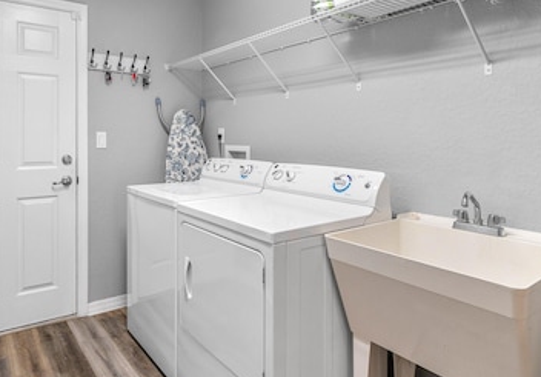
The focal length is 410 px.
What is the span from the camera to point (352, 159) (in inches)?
82.5

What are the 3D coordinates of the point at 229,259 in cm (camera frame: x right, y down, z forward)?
(-16, 26, 156)

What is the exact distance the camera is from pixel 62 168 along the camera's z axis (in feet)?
8.64

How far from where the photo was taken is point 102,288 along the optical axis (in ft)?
9.41

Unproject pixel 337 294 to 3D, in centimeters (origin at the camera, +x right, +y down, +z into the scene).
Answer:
(24, 39, 158)

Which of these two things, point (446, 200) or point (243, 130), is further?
point (243, 130)

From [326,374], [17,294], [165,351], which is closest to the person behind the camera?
[326,374]

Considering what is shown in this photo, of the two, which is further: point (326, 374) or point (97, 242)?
point (97, 242)

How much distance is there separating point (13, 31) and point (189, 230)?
179 centimetres

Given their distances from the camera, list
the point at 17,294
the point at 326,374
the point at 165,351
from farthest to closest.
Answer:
1. the point at 17,294
2. the point at 165,351
3. the point at 326,374

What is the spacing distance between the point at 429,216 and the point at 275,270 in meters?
0.77

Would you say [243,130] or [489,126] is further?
[243,130]

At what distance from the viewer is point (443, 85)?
5.64 ft

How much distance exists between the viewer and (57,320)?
2677 mm

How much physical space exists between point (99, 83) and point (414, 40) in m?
2.05

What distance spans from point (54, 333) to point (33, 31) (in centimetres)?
191

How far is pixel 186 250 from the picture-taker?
1832 millimetres

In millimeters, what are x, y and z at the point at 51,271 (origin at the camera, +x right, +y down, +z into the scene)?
(-1464, 548, 2643)

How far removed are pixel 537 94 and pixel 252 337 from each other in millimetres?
1288

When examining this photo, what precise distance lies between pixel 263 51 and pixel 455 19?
1.20 m

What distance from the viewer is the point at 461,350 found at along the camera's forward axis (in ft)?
4.08

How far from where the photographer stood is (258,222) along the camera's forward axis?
1.51 m

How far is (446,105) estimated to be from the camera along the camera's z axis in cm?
171
